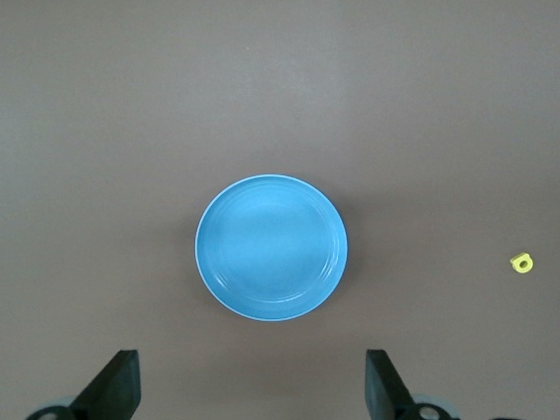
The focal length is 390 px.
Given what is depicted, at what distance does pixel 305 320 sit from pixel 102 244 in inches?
11.77

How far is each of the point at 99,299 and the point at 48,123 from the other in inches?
9.68

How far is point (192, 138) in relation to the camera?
49.6 cm

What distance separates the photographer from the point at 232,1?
0.468 metres

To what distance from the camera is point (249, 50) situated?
18.81 inches

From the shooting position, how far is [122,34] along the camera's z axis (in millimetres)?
474

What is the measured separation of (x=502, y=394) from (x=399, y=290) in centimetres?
22.8

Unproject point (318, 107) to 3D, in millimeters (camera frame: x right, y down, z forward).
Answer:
(49, -130, 490)

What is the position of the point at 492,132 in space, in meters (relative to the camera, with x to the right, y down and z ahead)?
(0.274, -0.101, 0.496)

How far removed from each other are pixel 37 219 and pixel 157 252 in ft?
0.549

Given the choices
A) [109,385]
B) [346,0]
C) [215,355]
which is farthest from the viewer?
[215,355]

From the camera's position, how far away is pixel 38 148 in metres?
0.497

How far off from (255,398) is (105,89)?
47.5cm

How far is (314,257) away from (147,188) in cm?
24.0

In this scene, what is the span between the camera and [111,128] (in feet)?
1.618

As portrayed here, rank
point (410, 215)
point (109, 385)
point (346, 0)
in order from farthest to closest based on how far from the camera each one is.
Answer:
point (410, 215), point (346, 0), point (109, 385)

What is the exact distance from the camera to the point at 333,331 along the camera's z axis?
54.1 cm

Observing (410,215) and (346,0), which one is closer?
(346,0)

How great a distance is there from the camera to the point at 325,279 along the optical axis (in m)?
0.513

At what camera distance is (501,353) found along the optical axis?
0.548 metres

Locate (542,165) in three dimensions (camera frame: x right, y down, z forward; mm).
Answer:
(345, -58, 503)

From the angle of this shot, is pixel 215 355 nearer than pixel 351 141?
No
